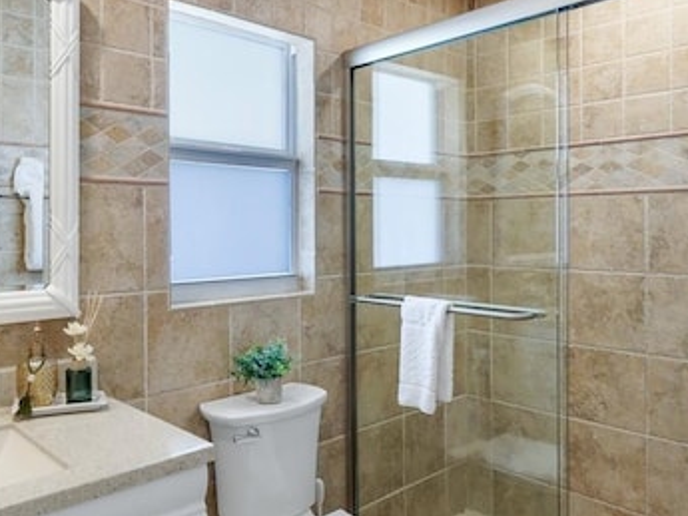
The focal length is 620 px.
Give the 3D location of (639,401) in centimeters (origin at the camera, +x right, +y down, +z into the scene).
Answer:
(106, 52, 246)

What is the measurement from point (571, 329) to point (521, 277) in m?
0.62

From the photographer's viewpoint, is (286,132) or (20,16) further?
(286,132)

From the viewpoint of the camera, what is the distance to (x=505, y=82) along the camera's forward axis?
2.07m

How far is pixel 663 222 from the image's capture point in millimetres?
2369

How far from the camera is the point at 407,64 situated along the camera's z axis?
2232 millimetres

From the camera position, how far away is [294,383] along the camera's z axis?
2142 millimetres

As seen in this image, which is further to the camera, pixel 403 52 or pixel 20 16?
pixel 403 52

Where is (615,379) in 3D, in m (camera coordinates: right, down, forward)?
(1.00, 0.45, 2.50)

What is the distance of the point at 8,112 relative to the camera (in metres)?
1.42

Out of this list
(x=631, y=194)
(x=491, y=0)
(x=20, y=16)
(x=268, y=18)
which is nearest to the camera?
(x=20, y=16)

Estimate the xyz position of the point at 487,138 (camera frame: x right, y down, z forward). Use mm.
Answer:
(477, -411, 2184)

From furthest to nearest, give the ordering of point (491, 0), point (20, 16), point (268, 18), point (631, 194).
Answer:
point (491, 0)
point (631, 194)
point (268, 18)
point (20, 16)

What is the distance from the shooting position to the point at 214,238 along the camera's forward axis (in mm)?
2035

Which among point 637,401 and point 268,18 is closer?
point 268,18

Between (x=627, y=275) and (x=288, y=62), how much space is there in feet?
4.87

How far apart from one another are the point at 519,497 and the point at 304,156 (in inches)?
55.3

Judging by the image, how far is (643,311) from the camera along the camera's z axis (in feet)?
7.98

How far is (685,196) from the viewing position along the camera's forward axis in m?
2.32

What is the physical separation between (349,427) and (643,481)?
1.08 meters

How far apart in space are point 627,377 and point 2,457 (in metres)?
2.15

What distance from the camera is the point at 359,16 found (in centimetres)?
239

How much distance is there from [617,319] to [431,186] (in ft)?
2.86
